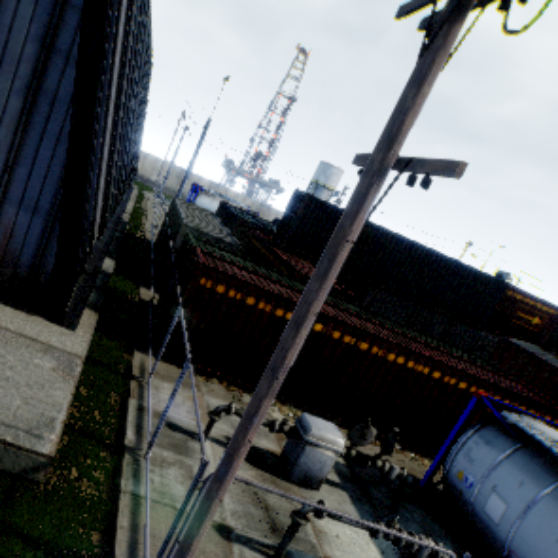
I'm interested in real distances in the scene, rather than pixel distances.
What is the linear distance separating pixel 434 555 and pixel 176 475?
4.64 meters

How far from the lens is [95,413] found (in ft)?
39.8

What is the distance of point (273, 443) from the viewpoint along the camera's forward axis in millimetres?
14620

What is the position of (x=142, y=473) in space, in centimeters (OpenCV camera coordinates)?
(-247, 355, 1035)

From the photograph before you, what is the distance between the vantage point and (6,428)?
873 centimetres

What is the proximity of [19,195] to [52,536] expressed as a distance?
8.62m

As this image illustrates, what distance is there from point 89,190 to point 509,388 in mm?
14083

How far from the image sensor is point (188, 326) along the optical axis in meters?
16.6

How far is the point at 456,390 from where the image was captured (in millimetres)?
18607

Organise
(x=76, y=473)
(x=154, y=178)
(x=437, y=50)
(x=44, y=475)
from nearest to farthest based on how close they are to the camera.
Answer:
(x=437, y=50), (x=44, y=475), (x=76, y=473), (x=154, y=178)

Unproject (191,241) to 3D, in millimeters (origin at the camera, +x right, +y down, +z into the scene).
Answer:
(-2885, -1113, 19430)

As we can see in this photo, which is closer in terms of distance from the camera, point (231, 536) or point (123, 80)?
point (231, 536)

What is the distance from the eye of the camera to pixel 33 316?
13853 millimetres

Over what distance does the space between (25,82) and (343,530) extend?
11675mm

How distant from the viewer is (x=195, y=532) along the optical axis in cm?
616

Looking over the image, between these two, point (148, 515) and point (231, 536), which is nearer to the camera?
point (148, 515)

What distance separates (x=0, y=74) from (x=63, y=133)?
1.75 meters

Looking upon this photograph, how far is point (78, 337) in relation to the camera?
13.9 m

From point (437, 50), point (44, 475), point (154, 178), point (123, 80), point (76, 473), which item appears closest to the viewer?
point (437, 50)

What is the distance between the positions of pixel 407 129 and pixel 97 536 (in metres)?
6.89

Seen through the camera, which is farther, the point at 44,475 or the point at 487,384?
the point at 487,384

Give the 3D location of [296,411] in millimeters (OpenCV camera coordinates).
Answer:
(412, 3954, 17675)

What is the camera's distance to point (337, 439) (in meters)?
13.0
